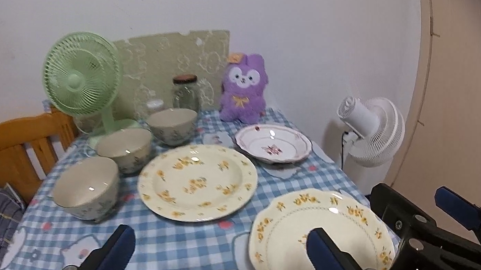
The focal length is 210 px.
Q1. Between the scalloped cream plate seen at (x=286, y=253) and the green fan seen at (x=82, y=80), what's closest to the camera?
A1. The scalloped cream plate is nearer.

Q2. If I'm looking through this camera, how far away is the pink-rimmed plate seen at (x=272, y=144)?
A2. Somewhere near 502 millimeters.

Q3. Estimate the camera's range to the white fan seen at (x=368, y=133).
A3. I'd estimate 628 millimeters.

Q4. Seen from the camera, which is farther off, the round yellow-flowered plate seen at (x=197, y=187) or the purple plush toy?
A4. The purple plush toy lies farther out.

